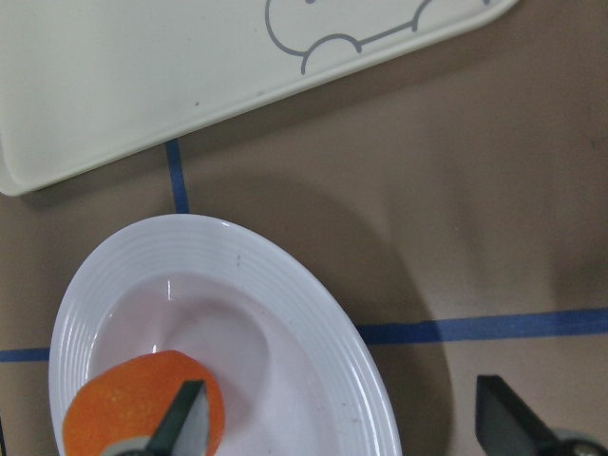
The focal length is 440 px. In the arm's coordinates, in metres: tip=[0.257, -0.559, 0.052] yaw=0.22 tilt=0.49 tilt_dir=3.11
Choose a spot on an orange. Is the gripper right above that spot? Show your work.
Orange: at (121, 406)
Where the gripper would land: (361, 368)
Offset right in the image ~ -0.106 m
Offset up in the image ~ -0.022 m
Image right, in the arm's axes = (cos(yaw), sin(yaw)) = (cos(0.22), sin(0.22)) = (0.976, 0.218)
Image up, in the arm's axes = (-sin(yaw), cos(yaw)) = (-0.218, 0.976)
Move = offset right * image right + offset up * image up = -0.106 * (0.976, 0.218) + (-0.022) * (-0.218, 0.976) = (-0.099, -0.045) m
Target = tip + move = (0.257, -0.559) + (-0.099, -0.045) = (0.158, -0.604) m
Length of the move = sqrt((-0.099)**2 + (-0.045)**2) = 0.109 m
Lined up (within 0.02 m)? 0.109 >= 0.02, so no
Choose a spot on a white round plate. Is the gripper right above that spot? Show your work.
White round plate: at (195, 285)
Where the gripper would land: (361, 368)
Offset right in the image ~ -0.095 m
Offset up in the image ~ 0.029 m
Image right, in the arm's axes = (cos(yaw), sin(yaw)) = (cos(0.22), sin(0.22)) = (0.976, 0.218)
Image up, in the arm's axes = (-sin(yaw), cos(yaw)) = (-0.218, 0.976)
Move = offset right * image right + offset up * image up = -0.095 * (0.976, 0.218) + 0.029 * (-0.218, 0.976) = (-0.099, 0.008) m
Target = tip + move = (0.257, -0.559) + (-0.099, 0.008) = (0.158, -0.551) m
Length of the move = sqrt((-0.099)**2 + 0.008**2) = 0.099 m
Lined up (within 0.02 m)? 0.099 >= 0.02, so no
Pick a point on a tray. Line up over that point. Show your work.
Tray: at (106, 80)
Where the gripper would land: (361, 368)
Offset right in the image ~ -0.173 m
Offset up in the image ~ 0.155 m
Image right, in the arm's axes = (cos(yaw), sin(yaw)) = (cos(0.22), sin(0.22)) = (0.976, 0.218)
Image up, in the arm's axes = (-sin(yaw), cos(yaw)) = (-0.218, 0.976)
Move = offset right * image right + offset up * image up = -0.173 * (0.976, 0.218) + 0.155 * (-0.218, 0.976) = (-0.203, 0.114) m
Target = tip + move = (0.257, -0.559) + (-0.203, 0.114) = (0.054, -0.445) m
Length of the move = sqrt((-0.203)**2 + 0.114**2) = 0.233 m
Lined up to begin with (within 0.02 m)? 0.233 >= 0.02, so no
